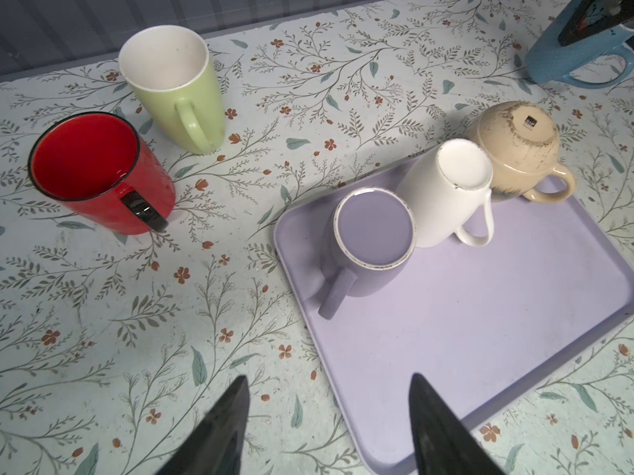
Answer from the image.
Between the red enamel mug located at column 94, row 167 and the blue mug located at column 554, row 60, the object deeper in the scene is the blue mug.
The width of the pale green ceramic mug located at column 165, row 65 is 8 centimeters.
